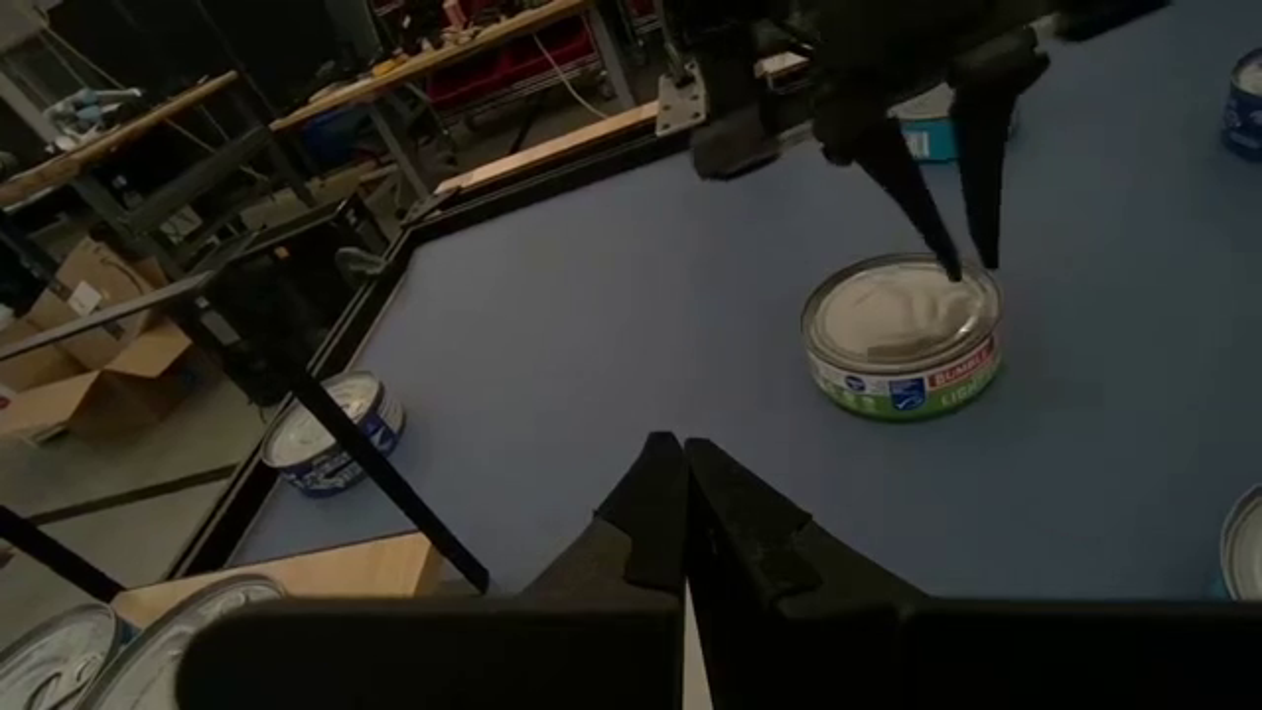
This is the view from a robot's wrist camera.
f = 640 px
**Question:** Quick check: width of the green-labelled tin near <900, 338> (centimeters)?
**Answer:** 8.0 centimeters.

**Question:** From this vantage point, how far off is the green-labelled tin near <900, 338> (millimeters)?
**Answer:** 281 millimeters.

